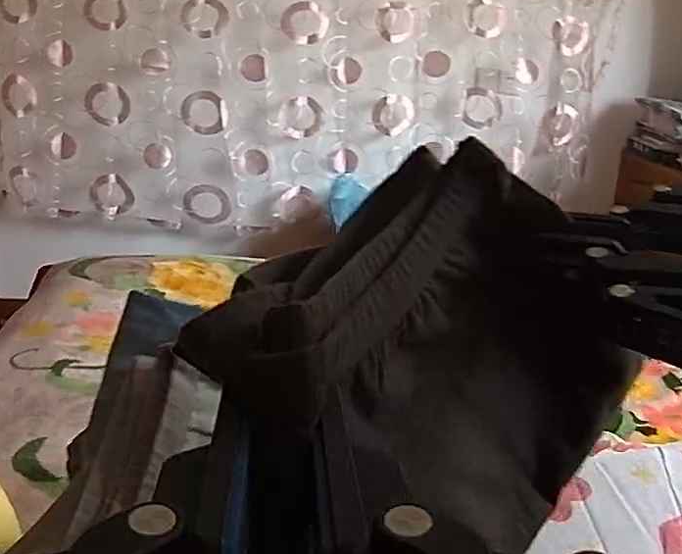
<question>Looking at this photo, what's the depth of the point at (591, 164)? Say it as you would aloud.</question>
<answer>two hundred eight centimetres</answer>
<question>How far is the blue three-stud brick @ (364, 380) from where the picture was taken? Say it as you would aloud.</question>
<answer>blue three-stud brick not visible</answer>
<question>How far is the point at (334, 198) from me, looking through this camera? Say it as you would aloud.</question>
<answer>one hundred ninety-seven centimetres</answer>
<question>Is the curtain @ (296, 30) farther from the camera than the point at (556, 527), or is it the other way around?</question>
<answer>the curtain @ (296, 30)</answer>
